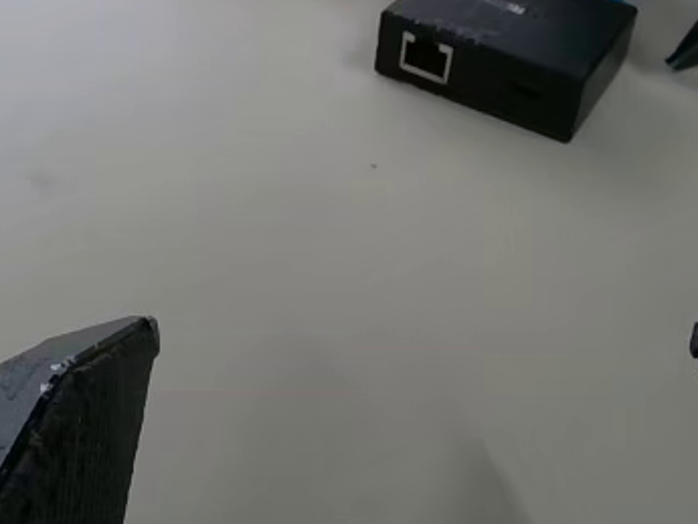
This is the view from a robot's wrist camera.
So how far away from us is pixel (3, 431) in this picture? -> 0.067 meters.
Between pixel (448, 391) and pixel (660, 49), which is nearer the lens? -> Pixel (448, 391).
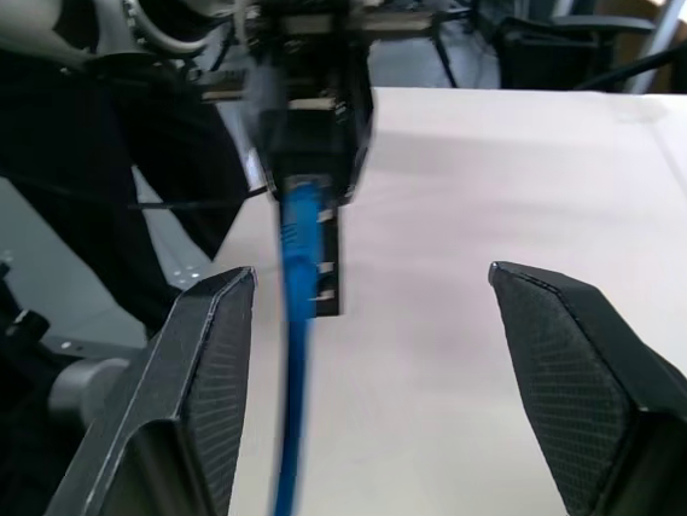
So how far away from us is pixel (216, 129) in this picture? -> 0.850 meters.
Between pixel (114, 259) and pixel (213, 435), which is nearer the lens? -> Pixel (213, 435).
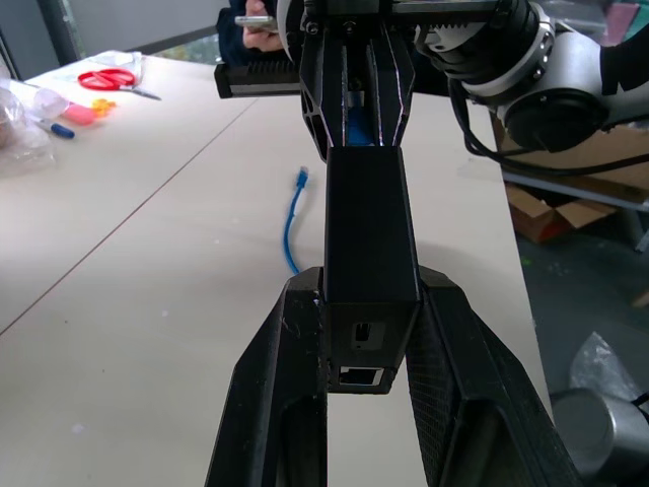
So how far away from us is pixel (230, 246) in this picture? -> 0.361 meters.
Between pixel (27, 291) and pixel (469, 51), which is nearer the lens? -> Pixel (469, 51).
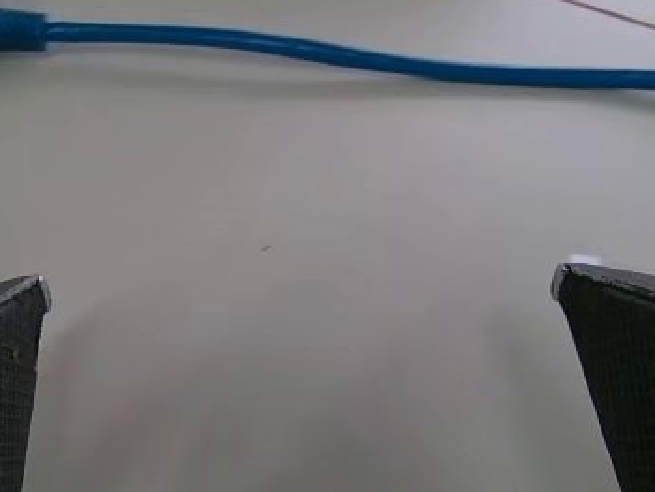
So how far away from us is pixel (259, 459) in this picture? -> 0.116 meters.
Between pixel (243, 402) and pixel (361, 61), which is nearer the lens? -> Pixel (243, 402).
